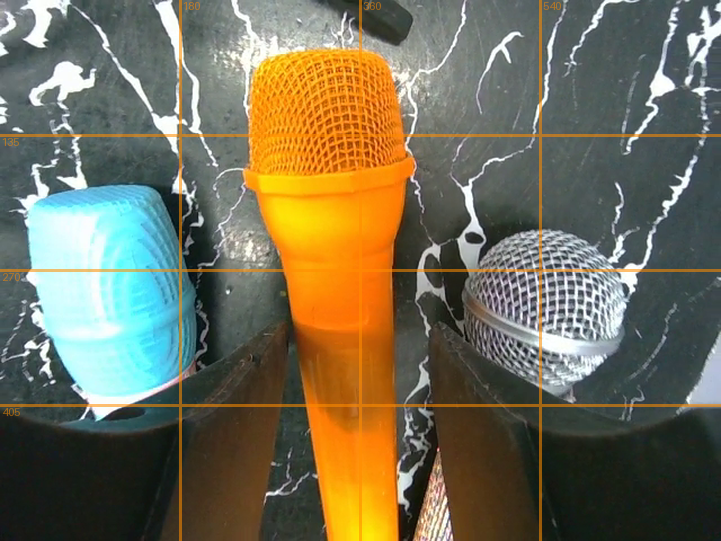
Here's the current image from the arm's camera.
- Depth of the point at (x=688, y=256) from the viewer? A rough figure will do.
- 18 centimetres
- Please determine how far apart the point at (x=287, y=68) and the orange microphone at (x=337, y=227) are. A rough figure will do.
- 4 centimetres
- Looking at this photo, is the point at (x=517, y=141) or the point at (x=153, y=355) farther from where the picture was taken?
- the point at (x=517, y=141)
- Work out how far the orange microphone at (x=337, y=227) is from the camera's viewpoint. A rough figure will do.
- 12 centimetres
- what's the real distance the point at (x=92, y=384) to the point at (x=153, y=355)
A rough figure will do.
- 2 centimetres
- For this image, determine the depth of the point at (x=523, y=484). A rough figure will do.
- 6 centimetres
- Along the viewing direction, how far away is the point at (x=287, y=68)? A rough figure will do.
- 11 centimetres
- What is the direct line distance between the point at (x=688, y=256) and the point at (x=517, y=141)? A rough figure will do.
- 9 centimetres
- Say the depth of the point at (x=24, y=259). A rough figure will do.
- 16 centimetres
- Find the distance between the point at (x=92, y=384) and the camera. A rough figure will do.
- 13 centimetres
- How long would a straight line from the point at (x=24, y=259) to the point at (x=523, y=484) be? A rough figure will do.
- 19 centimetres
